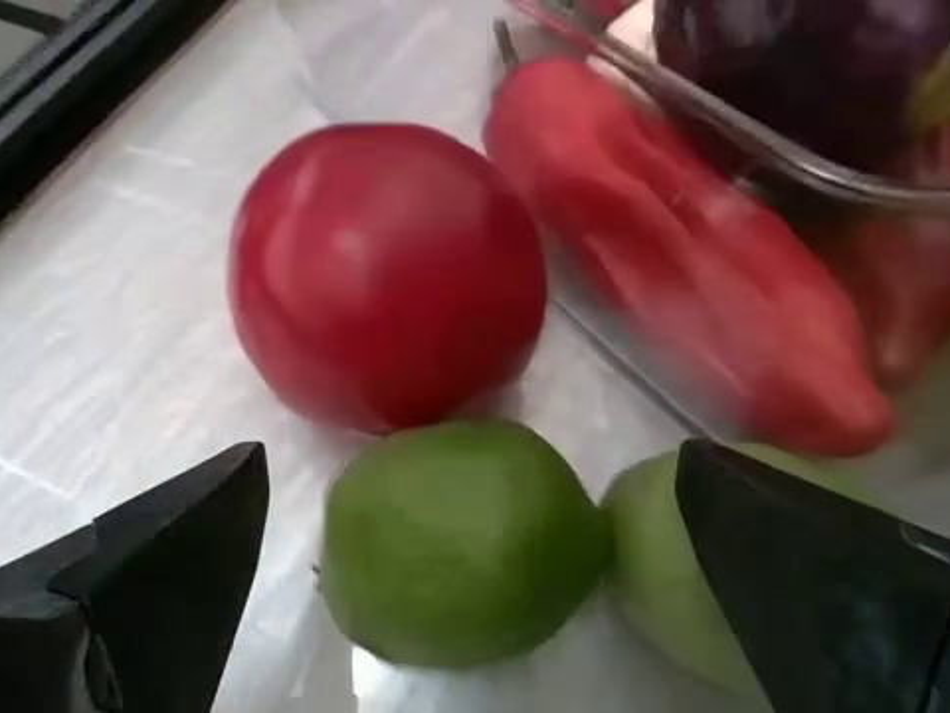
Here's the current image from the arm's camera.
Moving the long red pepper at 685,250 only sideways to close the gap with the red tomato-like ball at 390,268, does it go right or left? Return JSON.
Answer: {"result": "left"}
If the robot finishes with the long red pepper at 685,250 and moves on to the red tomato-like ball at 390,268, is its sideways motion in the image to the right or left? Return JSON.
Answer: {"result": "left"}
